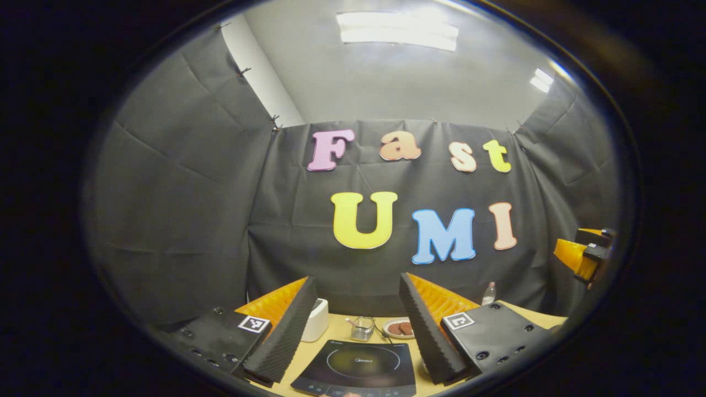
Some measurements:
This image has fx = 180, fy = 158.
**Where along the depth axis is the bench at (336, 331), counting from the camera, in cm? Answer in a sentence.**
Seen from the camera, the bench at (336, 331) lies at a depth of 58 centimeters.

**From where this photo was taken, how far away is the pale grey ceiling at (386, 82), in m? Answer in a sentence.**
Along the camera's viewing axis, the pale grey ceiling at (386, 82) is 1.69 meters out.

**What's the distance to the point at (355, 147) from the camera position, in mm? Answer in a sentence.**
The point at (355, 147) sits 1101 millimeters from the camera.

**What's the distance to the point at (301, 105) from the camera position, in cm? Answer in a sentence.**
The depth of the point at (301, 105) is 213 centimeters.

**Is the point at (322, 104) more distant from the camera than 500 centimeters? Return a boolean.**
false

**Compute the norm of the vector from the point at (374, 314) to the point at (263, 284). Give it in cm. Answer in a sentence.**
The straight-line distance between the point at (374, 314) and the point at (263, 284) is 65 centimeters.

